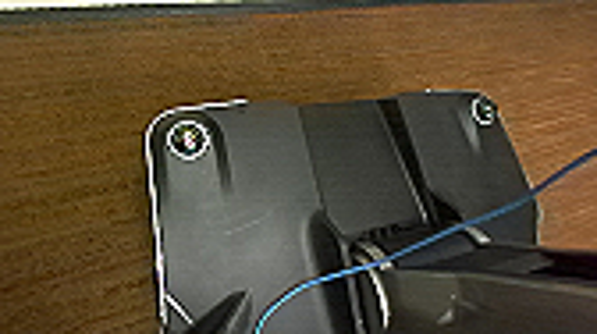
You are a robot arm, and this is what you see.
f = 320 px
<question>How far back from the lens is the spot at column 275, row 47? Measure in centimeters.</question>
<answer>Roughly 74.1 centimeters.</answer>
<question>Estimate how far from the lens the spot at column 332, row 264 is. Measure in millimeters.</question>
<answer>Roughly 432 millimeters from the viewpoint.</answer>
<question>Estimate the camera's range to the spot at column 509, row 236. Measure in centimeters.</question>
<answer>It's about 55.3 centimeters away.</answer>
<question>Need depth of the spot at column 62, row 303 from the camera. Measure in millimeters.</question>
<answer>Its depth is about 460 millimeters.</answer>
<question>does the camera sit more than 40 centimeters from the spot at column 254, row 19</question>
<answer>yes</answer>
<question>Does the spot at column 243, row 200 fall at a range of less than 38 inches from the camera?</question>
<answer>yes</answer>
